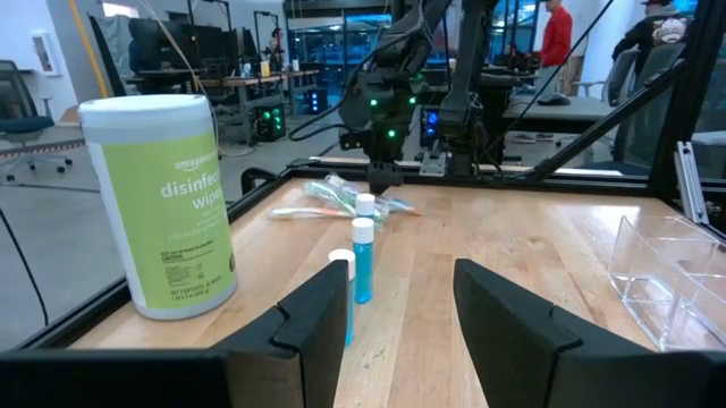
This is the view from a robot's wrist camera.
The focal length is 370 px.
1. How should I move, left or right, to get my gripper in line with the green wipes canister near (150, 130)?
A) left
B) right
A
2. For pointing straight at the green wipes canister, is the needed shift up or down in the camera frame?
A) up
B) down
A
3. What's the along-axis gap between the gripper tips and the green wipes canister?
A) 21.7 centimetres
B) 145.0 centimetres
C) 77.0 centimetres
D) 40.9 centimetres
A
